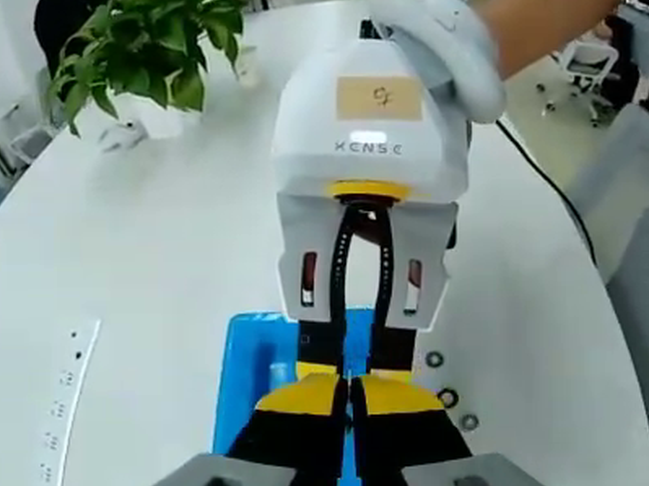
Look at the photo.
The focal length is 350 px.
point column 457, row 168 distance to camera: 10.5 cm
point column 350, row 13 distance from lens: 109.9 cm
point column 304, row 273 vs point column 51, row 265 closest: point column 304, row 273
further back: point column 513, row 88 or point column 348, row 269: point column 513, row 88
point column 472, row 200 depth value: 38.3 cm
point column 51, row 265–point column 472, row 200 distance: 62.1 cm
